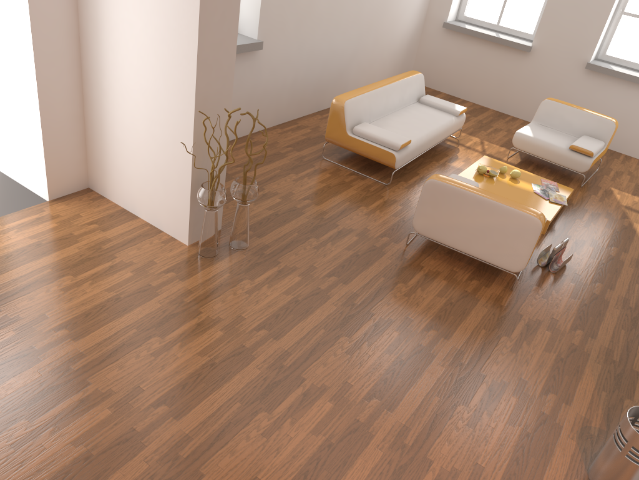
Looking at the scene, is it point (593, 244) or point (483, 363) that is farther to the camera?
point (593, 244)

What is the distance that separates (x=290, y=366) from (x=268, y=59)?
3618 millimetres

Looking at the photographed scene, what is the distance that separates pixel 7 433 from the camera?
2.54 m

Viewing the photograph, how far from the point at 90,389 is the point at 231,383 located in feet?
2.35

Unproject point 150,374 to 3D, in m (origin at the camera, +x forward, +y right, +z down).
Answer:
(2.97, -0.91, 0.72)

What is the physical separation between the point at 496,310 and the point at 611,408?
3.13 ft

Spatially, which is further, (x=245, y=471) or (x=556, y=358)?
(x=556, y=358)

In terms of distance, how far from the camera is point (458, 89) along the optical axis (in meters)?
8.53

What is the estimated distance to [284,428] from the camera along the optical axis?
2813mm

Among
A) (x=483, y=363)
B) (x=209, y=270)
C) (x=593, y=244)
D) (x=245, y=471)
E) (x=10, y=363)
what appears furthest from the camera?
(x=593, y=244)

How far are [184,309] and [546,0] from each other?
6967 millimetres

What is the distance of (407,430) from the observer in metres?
2.93

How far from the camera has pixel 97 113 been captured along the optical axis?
4064 millimetres

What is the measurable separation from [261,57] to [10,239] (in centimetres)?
301

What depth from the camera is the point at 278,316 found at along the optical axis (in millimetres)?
3533

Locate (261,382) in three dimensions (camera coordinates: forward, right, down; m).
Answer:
(3.04, -0.32, 0.78)

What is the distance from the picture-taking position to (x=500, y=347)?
3.64m

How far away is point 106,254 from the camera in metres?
3.78

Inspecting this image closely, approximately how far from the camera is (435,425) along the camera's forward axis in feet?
9.83

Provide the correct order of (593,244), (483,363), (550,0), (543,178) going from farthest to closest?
(550,0)
(543,178)
(593,244)
(483,363)

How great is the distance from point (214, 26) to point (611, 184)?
17.1ft

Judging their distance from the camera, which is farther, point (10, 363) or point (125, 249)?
point (125, 249)

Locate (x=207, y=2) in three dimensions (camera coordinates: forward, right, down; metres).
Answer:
(3.20, -0.65, -1.37)
